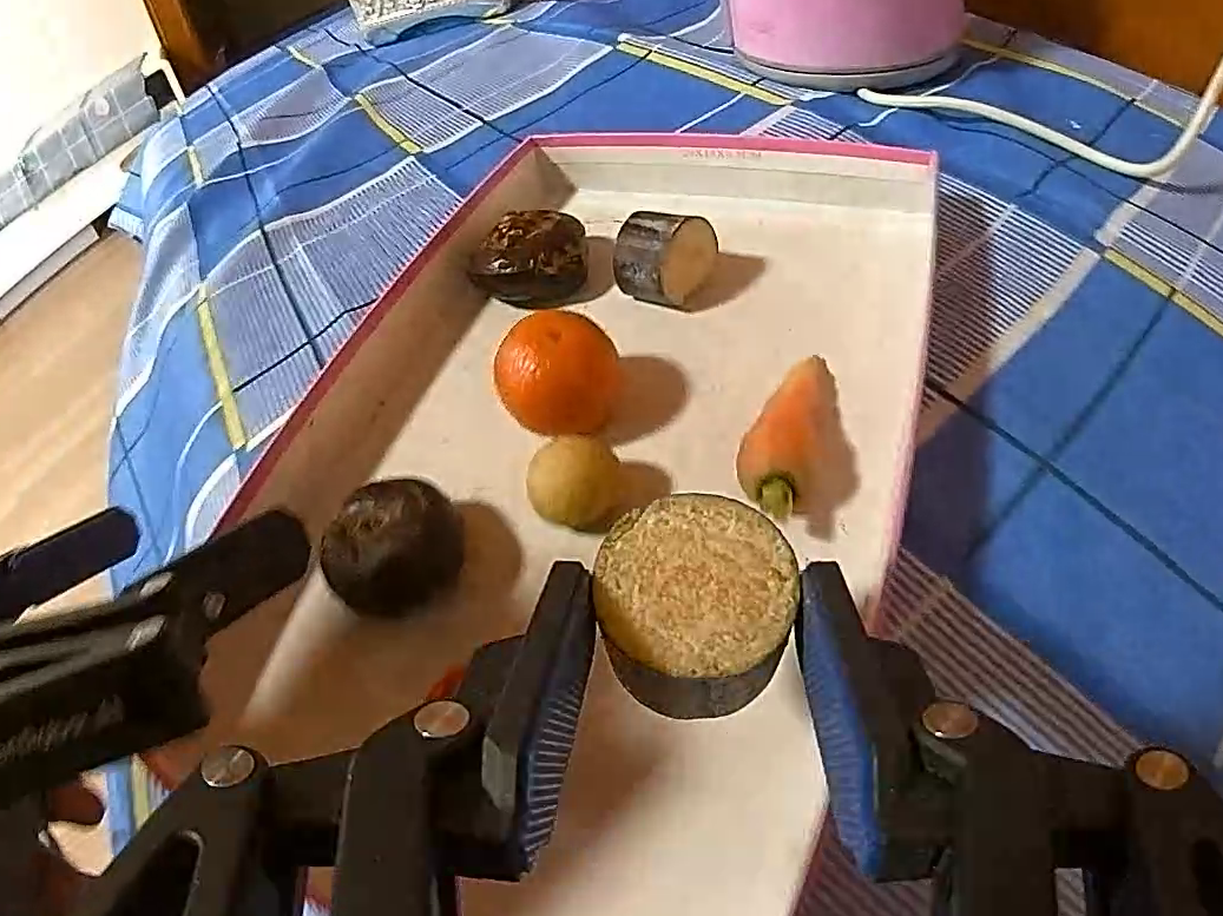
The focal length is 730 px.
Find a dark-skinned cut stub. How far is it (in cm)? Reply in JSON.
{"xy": [695, 618], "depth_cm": 11.2}
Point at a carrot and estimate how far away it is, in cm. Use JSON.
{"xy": [789, 435], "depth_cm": 19.5}
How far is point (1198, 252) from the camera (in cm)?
25.2
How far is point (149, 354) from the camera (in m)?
0.35
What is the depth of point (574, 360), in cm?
21.0
